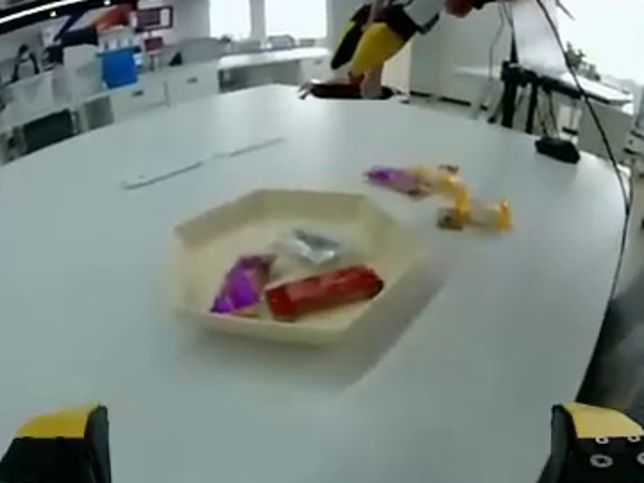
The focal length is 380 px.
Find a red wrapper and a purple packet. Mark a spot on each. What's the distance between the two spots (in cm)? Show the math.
Red wrapper: pixel (290, 301), depth ≈ 27.0 cm
Purple packet: pixel (238, 296), depth ≈ 27.3 cm
Offset across the image ≈ 3.9 cm
Depth offset = 27.3 − 27.0 = 0.3 cm
Straight-line distance = √(offset across the image² + depth offset²) = √(3.9² + 0.3²) = 3.9 cm
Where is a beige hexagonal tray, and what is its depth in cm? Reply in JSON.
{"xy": [247, 224], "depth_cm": 38.5}
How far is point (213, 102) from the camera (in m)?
1.041
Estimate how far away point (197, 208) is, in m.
0.444
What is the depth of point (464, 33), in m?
4.055
